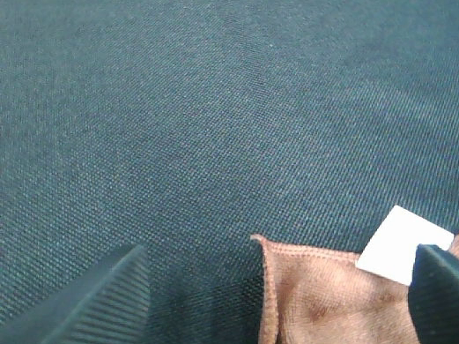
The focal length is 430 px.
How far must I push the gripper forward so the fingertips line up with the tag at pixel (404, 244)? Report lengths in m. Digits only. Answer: 0.063
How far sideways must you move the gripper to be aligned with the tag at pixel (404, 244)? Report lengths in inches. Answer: 2.2 right
